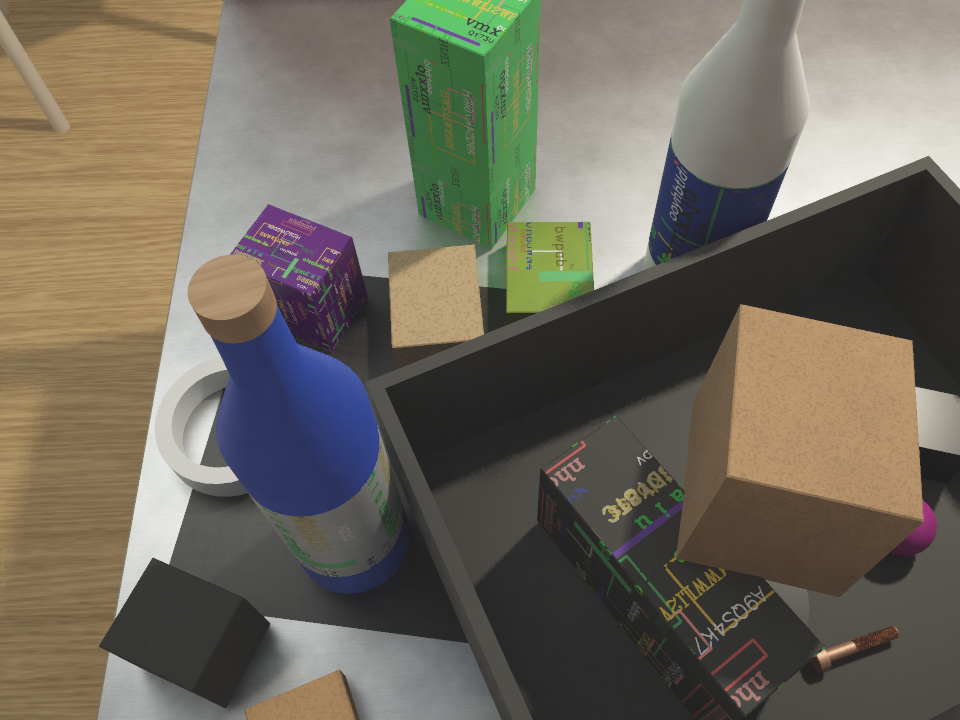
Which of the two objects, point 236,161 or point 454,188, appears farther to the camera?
point 236,161

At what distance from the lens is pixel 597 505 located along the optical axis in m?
0.501

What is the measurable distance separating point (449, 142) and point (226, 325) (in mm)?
337

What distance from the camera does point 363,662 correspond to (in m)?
0.560

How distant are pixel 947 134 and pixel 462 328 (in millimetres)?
459

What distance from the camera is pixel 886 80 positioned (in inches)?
31.06

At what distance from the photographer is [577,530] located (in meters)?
0.519

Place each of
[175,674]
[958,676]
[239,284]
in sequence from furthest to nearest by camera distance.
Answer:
[958,676]
[175,674]
[239,284]

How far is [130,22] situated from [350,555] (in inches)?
63.57

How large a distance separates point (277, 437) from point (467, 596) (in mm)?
135

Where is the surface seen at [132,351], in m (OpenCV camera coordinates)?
(-0.547, -0.013, 1.399)

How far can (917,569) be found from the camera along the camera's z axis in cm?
57.2

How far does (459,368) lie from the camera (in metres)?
0.537

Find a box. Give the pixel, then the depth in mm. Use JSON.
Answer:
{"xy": [187, 632], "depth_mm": 506}

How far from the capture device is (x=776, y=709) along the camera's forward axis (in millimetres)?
534

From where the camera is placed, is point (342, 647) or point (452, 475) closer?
point (342, 647)

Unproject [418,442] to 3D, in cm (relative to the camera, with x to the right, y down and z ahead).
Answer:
(-4.1, 5.5, 59.7)

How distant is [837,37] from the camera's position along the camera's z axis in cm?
81.8
